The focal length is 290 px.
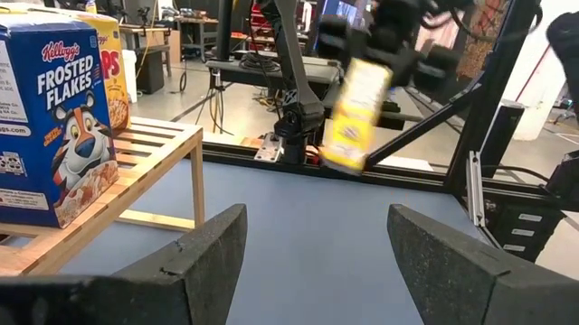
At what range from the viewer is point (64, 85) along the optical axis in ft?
0.58

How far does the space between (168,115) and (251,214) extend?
306.8cm

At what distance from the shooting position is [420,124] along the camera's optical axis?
0.59 metres

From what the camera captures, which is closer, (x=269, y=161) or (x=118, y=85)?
(x=118, y=85)

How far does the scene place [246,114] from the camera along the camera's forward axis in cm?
331.9

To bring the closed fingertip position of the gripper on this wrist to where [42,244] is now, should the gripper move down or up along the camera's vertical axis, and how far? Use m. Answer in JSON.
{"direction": "down", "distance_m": 0.030}

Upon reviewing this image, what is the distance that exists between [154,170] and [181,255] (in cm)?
24.3

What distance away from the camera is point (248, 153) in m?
0.70

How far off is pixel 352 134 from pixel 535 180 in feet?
2.41

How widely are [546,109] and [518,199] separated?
3707 mm

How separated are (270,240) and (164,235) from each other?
160mm

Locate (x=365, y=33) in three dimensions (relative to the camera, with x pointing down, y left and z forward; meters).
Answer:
(-0.168, -0.094, 0.373)

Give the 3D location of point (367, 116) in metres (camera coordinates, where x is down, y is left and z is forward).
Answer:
(-0.055, -0.084, 0.327)

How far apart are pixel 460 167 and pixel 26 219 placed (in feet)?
2.24

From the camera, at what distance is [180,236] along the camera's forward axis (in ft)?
1.45

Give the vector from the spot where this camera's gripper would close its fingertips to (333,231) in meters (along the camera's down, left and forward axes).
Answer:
(0.092, -0.059, 0.381)

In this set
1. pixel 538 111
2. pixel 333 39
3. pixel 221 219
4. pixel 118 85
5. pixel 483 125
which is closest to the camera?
pixel 221 219

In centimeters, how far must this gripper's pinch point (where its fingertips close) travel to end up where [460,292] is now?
5.2

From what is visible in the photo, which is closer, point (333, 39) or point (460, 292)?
point (460, 292)

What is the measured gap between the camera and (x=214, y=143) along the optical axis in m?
0.73

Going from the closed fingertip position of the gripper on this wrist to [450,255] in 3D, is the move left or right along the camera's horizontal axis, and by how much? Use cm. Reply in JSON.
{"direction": "right", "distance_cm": 2.8}

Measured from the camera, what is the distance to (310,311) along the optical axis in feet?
1.15

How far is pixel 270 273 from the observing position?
1.300ft

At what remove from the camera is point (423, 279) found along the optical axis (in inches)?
3.25

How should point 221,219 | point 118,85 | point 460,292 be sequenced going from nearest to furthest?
point 460,292
point 221,219
point 118,85

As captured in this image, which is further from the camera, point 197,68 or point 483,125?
point 197,68

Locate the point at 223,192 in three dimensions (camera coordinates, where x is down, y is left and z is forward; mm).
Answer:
(53, 131, 562)
